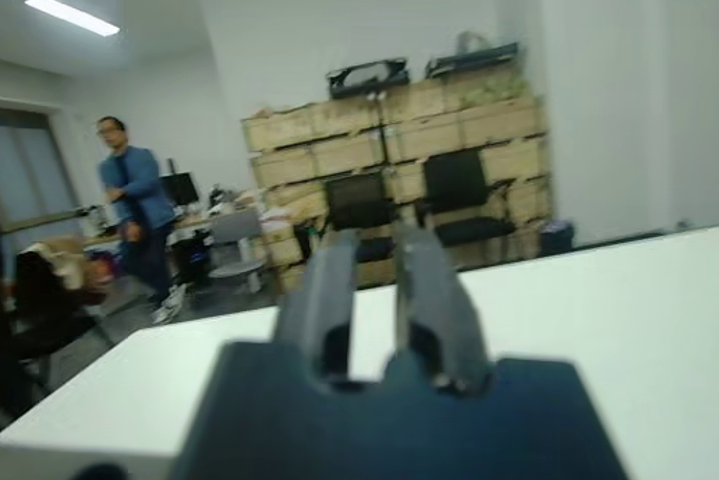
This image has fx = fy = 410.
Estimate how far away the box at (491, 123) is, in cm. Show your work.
Real span: about 55.3 cm
Edges: (461, 129), (539, 114)
Apparent span = sqrt((539 - 461)^2 + (129 - 114)^2) = 79 px
Distance = focal length * real span / apparent span = 410 * 55.3 / 79 = 287.0 cm
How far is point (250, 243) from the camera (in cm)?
293.2
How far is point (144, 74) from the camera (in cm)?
370.8
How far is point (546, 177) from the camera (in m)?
3.012
